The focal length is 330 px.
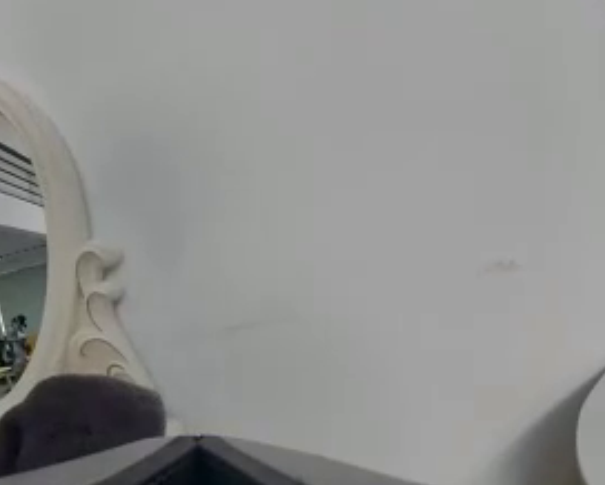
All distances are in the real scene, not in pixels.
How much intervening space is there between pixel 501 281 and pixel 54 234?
0.725m

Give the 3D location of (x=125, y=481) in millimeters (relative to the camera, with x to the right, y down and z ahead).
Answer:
(-39, 58, 61)

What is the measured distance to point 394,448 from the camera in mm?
517

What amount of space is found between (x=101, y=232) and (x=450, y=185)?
56.9 centimetres

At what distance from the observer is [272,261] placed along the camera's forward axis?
1.647 ft

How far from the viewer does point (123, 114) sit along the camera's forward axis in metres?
0.469

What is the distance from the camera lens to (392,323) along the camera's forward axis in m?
0.532

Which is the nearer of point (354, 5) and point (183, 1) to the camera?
point (183, 1)

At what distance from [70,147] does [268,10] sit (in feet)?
1.341

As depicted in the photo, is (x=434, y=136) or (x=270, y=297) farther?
(x=434, y=136)

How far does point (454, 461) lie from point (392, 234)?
0.415 meters

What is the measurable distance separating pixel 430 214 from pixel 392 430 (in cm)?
35.0

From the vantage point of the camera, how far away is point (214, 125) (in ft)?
1.636

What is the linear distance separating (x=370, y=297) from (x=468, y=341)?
0.196 meters

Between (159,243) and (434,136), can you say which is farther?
(434,136)

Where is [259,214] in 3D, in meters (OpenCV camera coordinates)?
(-0.063, -0.042, 0.504)

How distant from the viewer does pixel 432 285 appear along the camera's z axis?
0.552 metres

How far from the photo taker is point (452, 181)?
0.576m

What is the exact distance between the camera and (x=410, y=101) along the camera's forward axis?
0.573m

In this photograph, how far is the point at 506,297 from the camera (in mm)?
582

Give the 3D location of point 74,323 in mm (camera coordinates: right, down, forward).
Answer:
(-318, 114, 392)
